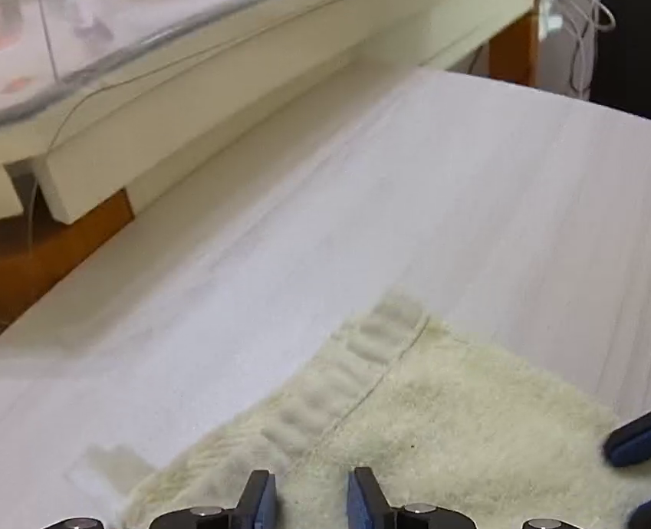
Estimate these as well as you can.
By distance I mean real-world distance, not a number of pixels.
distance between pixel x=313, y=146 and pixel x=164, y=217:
0.100 meters.
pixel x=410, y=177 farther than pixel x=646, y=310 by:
0.088 meters.
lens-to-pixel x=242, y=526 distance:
0.102 meters.
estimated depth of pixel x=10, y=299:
0.274 meters.
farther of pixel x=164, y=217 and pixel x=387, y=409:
Pixel x=164, y=217.
